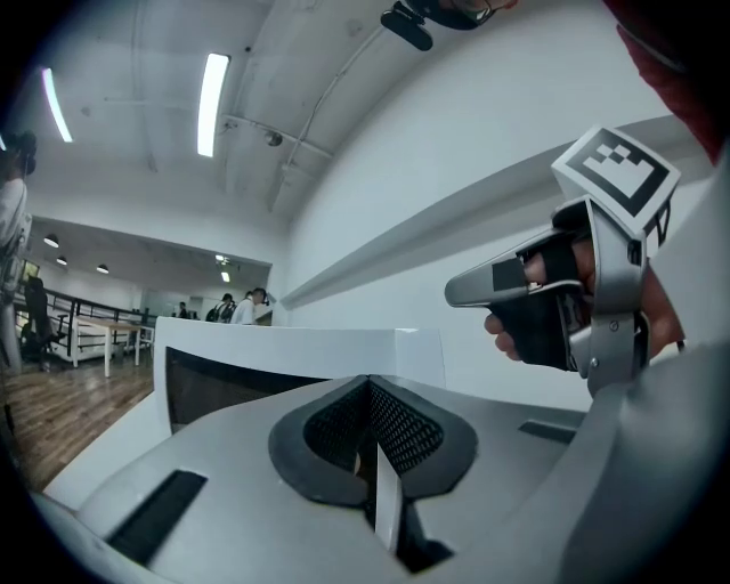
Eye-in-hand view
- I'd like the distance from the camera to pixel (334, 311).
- Approx. 141 cm.
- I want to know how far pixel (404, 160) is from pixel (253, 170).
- Approx. 244 cm.
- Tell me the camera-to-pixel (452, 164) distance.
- Approx. 55 cm.
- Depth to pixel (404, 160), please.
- Approx. 78 cm.
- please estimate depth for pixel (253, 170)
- Approx. 194 cm.
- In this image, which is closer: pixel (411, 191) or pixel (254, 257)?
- Pixel (411, 191).
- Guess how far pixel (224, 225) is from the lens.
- Approx. 220 cm.
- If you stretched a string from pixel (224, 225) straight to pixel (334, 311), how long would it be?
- Approx. 250 cm.
